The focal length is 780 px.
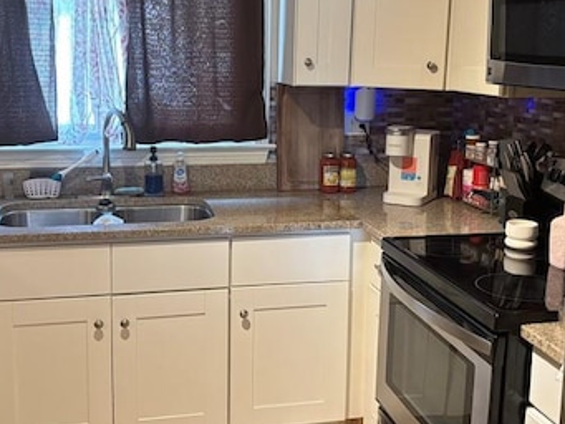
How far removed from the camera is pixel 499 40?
235cm

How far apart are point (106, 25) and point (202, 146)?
0.63m

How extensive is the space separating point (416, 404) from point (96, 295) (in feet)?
3.70

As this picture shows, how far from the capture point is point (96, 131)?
3192 millimetres

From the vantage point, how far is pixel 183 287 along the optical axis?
2744 mm

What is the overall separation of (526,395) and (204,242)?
1262 mm

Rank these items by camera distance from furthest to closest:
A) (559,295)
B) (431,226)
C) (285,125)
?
(285,125)
(431,226)
(559,295)

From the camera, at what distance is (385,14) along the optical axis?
291 cm

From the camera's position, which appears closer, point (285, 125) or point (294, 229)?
point (294, 229)

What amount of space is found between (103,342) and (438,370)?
1.18m

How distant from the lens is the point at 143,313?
273 centimetres

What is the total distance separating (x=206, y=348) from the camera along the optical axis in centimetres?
281

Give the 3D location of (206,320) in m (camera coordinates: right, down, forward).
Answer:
(-0.27, 0.39, 2.79)

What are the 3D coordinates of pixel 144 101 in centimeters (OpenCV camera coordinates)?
(-55, -45, 310)

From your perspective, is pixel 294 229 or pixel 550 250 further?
pixel 294 229

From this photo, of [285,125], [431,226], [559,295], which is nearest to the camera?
[559,295]

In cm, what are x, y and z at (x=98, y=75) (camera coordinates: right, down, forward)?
(-74, -55, 310)

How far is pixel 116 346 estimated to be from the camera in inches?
108

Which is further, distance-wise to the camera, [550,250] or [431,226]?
[431,226]

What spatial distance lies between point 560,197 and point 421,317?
0.61m

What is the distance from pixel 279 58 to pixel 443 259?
4.41 ft

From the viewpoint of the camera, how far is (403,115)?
11.2ft

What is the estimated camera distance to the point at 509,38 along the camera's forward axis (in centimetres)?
230
